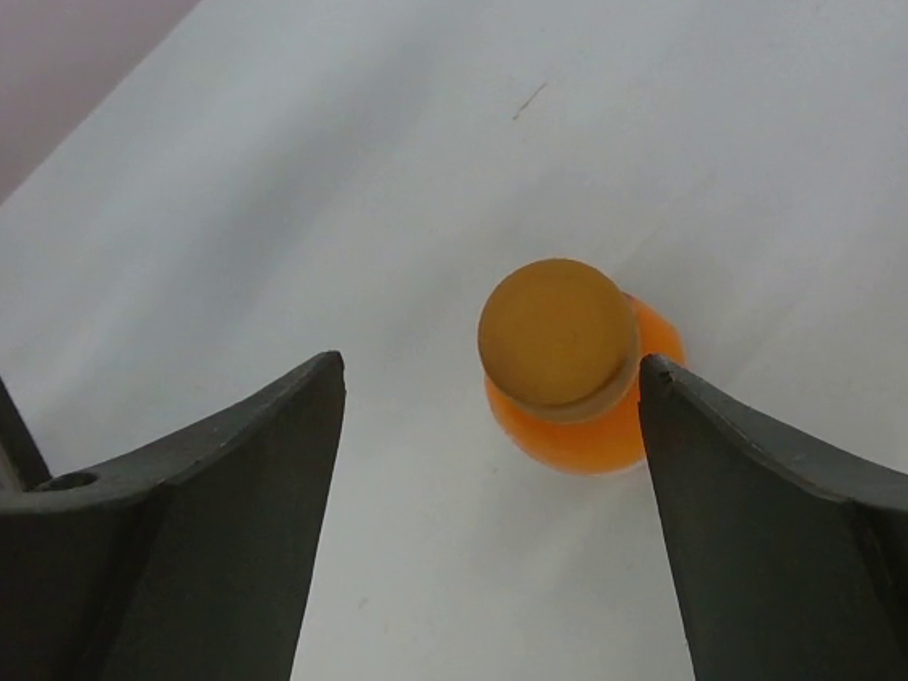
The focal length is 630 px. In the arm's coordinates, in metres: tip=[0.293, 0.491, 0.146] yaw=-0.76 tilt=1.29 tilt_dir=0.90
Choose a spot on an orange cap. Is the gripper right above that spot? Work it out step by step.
Orange cap: pixel (555, 336)
Going straight down, the gripper lands at: (501, 379)
Error right in the image ≈ 0.014 m
Error up in the image ≈ 0.010 m
Image right, in the arm's axes = (cos(yaw), sin(yaw)) = (cos(-0.76), sin(-0.76)) = (0.725, -0.689)
Image up, in the arm's axes = (-sin(yaw), cos(yaw)) = (0.689, 0.725)
Move = error right × image right + error up × image up = 0.014 × (0.725, -0.689) + 0.010 × (0.689, 0.725) = (0.017, -0.002) m
Target = tip + move = (0.293, 0.491) + (0.017, -0.002) = (0.310, 0.489) m
Distance to move = √(0.017² + (-0.002)²) = 0.017 m
Lined up (within 0.02 m)? 0.017 < 0.02, so yes
